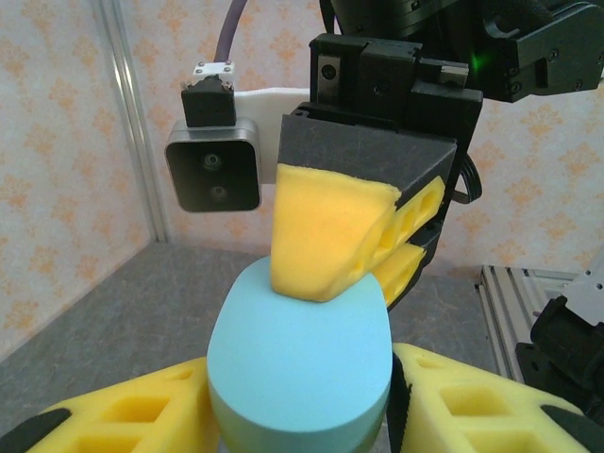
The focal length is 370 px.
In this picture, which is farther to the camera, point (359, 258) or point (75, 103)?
point (75, 103)

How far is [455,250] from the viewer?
2.413 feet

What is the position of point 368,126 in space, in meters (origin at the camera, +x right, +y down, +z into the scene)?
(0.025, -0.035, 0.130)

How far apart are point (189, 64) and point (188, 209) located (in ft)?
2.050

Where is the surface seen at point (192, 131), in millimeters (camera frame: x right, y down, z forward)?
(-47, -43, 167)

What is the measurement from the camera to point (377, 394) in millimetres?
67

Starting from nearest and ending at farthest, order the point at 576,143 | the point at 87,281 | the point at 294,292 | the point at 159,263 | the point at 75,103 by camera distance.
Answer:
the point at 294,292, the point at 576,143, the point at 75,103, the point at 87,281, the point at 159,263

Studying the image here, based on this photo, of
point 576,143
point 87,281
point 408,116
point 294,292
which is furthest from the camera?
point 87,281

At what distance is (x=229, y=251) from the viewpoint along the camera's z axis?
0.821 meters

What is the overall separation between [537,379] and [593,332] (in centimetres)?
14.8

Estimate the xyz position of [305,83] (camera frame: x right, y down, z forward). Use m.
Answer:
(0.014, -0.260, 0.670)

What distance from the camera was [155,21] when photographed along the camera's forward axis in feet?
2.258

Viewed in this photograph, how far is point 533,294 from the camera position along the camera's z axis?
0.645m

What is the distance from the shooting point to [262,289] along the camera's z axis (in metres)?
0.093

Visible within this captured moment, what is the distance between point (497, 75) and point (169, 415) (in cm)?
22.2

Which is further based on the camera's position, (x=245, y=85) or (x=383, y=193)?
(x=245, y=85)

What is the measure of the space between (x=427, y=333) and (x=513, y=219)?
0.931ft

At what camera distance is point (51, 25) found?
60.4 cm

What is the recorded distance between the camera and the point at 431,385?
2.71 inches

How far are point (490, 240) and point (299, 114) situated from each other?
0.682 metres

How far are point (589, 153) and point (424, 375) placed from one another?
706mm

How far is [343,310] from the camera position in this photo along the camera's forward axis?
0.284ft

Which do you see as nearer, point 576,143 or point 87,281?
point 576,143
